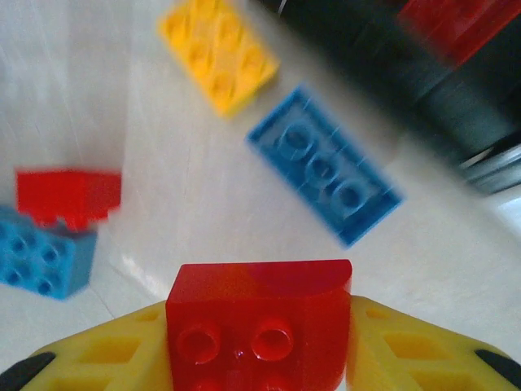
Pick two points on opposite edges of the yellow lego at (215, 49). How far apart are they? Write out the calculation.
Real span ≈ 3.1 cm
Opposite edges: (188, 72), (246, 24)
Span in the image = √((246 - 188)² + (72 - 24)²) = 75 px
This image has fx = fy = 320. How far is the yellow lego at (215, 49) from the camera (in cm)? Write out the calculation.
Distance from the camera = focal length · real span / span in the image = 320 · 3.1 / 75 = 13.2 cm
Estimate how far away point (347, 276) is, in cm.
8.1
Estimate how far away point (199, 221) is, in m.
0.16
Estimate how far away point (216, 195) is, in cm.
16.0
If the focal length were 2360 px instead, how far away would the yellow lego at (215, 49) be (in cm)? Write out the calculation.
Distance from the camera = focal length · real span / span in the image = 2360 · 3.1 / 75 = 97.5 cm
